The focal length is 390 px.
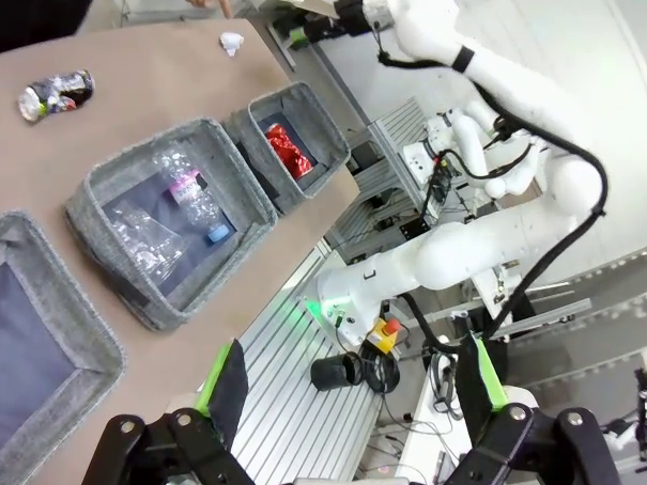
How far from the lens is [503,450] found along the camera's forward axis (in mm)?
79

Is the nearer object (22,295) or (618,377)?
(22,295)

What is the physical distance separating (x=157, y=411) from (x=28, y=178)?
354 millimetres

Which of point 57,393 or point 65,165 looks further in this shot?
point 65,165

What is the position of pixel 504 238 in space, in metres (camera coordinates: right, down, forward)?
(0.356, -0.008, 0.709)

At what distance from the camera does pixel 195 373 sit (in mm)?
510

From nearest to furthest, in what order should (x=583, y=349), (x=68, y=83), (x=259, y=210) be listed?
(x=68, y=83) → (x=259, y=210) → (x=583, y=349)

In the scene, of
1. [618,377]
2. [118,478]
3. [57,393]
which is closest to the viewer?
[118,478]

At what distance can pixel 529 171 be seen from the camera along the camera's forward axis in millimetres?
1624

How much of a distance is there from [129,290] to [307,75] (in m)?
3.150

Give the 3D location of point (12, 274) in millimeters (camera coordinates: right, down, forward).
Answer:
(-367, 35, 351)

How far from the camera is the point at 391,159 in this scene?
1.846 meters

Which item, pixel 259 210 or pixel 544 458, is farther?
pixel 259 210

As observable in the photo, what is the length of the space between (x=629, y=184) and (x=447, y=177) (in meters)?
2.145

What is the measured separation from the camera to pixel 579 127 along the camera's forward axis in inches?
21.61

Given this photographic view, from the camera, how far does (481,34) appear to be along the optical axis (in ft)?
9.255

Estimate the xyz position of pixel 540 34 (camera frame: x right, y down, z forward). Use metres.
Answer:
(1.835, -1.782, 2.599)

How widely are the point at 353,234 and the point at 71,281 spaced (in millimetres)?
2222

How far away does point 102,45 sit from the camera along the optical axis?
0.553 m

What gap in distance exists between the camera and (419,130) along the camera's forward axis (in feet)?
7.908

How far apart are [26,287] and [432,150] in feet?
6.037

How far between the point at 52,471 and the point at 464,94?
11.808 ft

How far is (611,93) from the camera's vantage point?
2.518m
